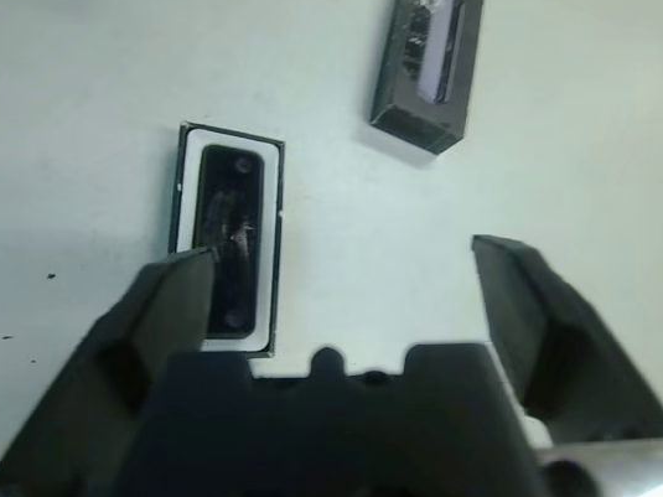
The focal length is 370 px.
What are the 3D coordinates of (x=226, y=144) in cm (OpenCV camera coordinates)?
(-5.0, -4.9, 17.8)

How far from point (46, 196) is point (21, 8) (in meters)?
0.093

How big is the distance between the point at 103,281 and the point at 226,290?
56 mm

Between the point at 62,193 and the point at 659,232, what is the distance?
18.14 inches

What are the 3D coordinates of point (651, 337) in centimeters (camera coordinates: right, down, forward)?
(27.9, 7.8, 30.9)

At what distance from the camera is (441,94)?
227 millimetres

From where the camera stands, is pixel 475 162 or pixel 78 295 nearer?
pixel 78 295

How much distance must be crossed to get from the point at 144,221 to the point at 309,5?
0.166 metres

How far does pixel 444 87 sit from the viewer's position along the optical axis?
0.749ft

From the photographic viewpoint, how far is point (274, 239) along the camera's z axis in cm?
18.0

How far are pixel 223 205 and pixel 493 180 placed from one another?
196 mm

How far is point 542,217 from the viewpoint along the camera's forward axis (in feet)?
0.925

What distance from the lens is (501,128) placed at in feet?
0.919

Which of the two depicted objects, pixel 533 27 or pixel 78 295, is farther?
pixel 533 27

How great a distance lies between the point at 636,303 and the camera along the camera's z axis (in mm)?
309

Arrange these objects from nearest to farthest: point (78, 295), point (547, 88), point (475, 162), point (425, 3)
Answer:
point (78, 295)
point (425, 3)
point (475, 162)
point (547, 88)

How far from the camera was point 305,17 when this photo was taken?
0.231 metres

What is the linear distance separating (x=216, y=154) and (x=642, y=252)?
0.367 meters

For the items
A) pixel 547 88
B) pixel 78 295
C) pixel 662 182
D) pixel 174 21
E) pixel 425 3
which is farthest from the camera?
pixel 662 182

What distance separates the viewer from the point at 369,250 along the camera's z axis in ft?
0.727

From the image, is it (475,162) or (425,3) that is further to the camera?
(475,162)

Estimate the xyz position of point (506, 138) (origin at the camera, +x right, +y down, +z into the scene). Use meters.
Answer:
(0.133, -0.084, 0.280)

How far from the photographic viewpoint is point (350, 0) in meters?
0.245
